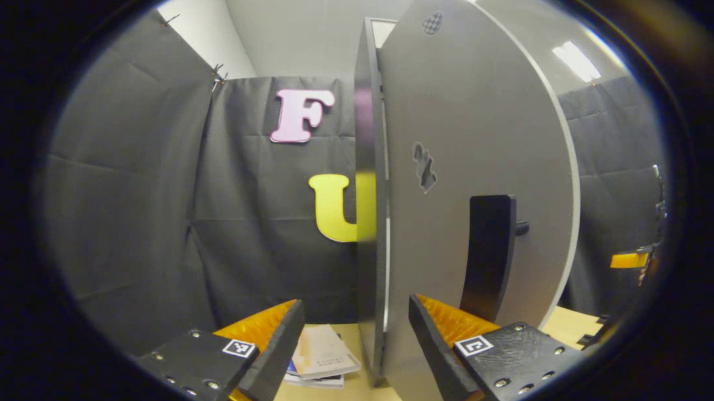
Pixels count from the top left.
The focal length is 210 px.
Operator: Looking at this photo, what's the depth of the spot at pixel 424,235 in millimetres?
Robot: 260 mm
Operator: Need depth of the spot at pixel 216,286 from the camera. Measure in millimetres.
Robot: 789 mm
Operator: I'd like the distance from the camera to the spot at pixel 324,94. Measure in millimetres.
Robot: 1067 mm
